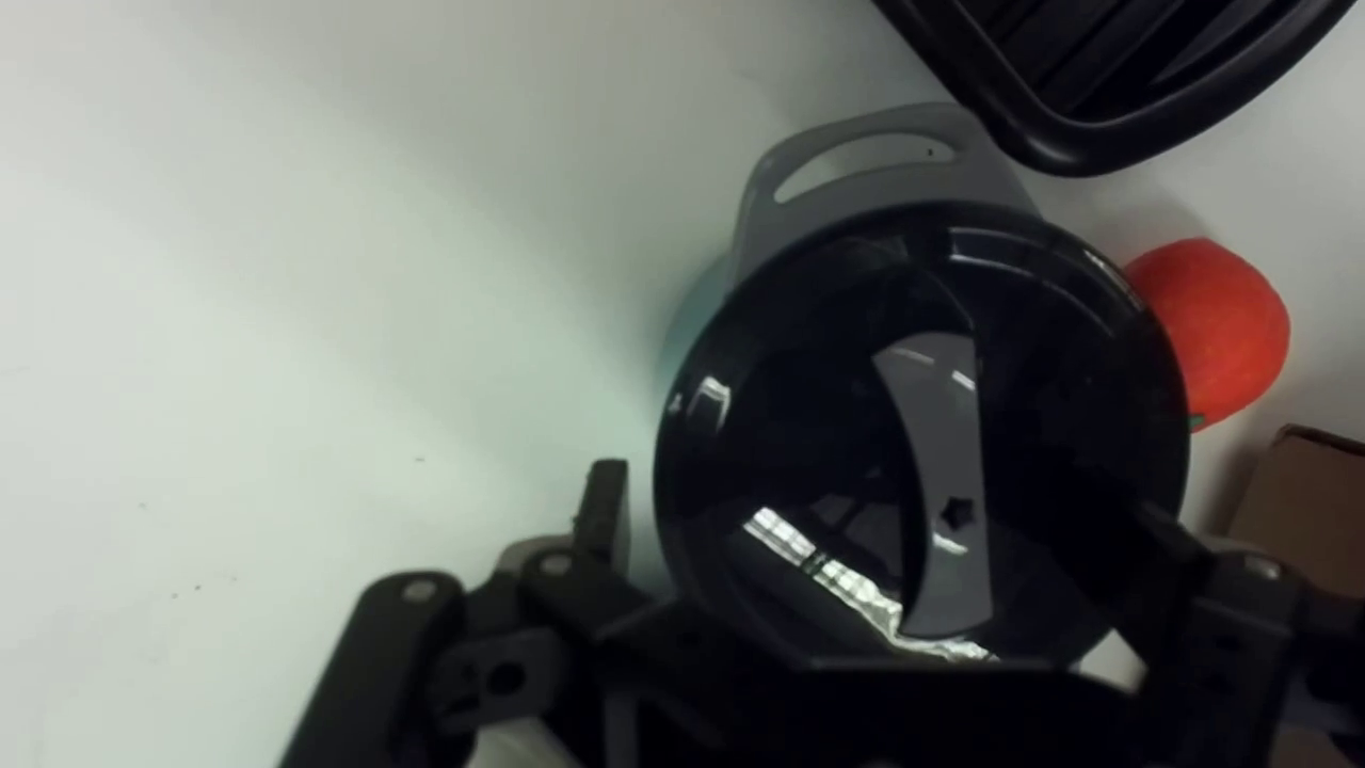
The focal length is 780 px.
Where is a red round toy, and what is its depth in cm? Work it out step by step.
Location: (1209, 324)
Edge pixels: (1184, 239), (1252, 403)
Size in pixels = √((1252 − 1184)² + (403 − 239)²) = 178 px
Real size ≈ 4.7 cm
Distance from the camera = focal length × real size / size in pixels = 780 × 4.7 / 178 = 20.6 cm
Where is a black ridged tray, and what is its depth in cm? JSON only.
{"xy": [1052, 140], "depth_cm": 19.8}
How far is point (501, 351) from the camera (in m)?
0.228
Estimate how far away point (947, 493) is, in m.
0.154
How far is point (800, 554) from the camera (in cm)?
16.2
